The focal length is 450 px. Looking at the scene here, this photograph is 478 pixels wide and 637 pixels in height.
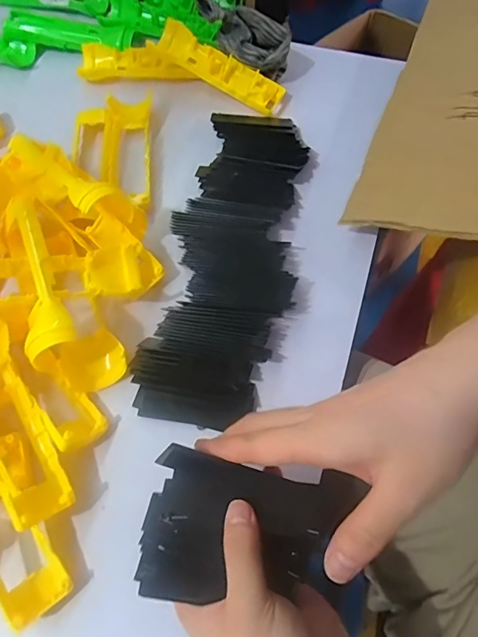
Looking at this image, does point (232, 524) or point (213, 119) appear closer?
point (232, 524)

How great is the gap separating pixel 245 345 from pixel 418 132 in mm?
264

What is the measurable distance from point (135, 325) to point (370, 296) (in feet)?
2.832

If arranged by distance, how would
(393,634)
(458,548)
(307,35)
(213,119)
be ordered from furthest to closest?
(307,35), (213,119), (393,634), (458,548)

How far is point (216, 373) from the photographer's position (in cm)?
36.8

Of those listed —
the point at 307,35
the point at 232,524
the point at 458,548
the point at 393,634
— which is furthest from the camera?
the point at 307,35

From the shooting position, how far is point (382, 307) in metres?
1.147

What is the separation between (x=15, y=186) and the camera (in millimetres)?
401

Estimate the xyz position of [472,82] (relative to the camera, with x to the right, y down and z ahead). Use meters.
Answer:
(0.218, -0.221, 0.420)

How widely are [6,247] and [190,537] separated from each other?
305 mm

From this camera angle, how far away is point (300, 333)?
0.405m

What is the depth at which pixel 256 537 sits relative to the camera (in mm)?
252

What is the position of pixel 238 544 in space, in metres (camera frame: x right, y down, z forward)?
(0.000, 0.125, 0.249)

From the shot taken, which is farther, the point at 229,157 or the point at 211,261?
the point at 229,157

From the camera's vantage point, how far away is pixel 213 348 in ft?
1.223

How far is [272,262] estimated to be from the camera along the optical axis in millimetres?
402

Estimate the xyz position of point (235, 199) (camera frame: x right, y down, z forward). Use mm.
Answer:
(-3, -117, 442)

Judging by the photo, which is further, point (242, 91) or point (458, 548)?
point (242, 91)

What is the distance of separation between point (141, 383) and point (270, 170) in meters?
0.249

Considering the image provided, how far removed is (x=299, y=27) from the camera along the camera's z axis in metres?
1.686

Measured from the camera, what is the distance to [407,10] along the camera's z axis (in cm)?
179.2

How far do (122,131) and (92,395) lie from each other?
304mm

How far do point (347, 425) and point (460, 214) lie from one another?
24.0 cm
